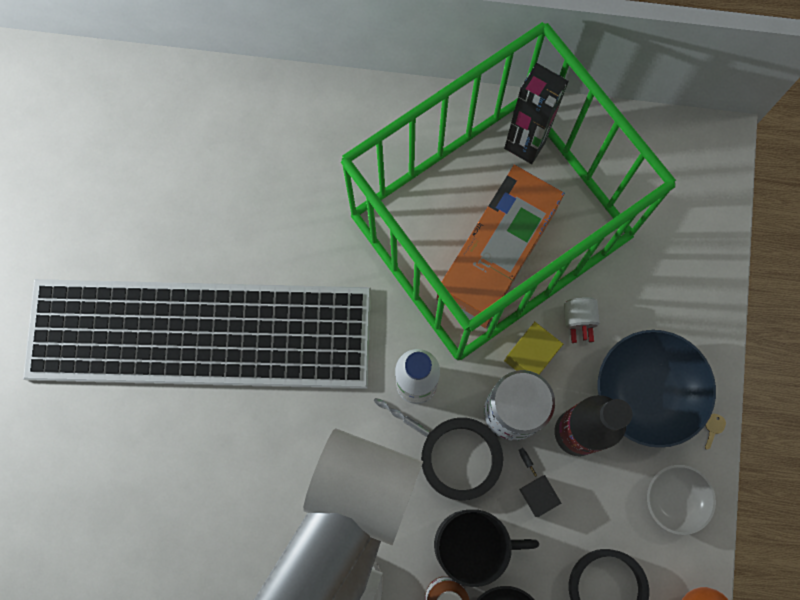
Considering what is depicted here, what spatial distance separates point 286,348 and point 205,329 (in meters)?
0.106

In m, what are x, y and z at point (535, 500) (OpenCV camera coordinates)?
(0.163, 0.242, 1.170)

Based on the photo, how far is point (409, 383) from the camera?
1.104m

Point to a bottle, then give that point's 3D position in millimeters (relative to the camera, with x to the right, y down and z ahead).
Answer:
(417,376), at (19, 85, 1074)

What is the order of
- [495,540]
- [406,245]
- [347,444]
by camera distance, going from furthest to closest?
[495,540], [406,245], [347,444]

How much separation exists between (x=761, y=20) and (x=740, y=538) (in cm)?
128.4

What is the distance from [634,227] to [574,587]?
0.449m

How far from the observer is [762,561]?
2.032 m

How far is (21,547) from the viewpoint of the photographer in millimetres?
1189

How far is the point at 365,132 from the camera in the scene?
1.303 metres

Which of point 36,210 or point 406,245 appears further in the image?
point 36,210

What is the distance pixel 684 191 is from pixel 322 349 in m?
0.520

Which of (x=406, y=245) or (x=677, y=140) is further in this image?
(x=677, y=140)

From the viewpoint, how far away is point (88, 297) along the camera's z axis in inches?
48.77

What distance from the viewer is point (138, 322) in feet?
4.050

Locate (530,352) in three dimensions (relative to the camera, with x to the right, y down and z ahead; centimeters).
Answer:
(16.0, 6.4, 119.0)

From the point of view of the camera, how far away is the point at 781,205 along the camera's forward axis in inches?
86.57

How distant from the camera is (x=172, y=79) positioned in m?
1.321
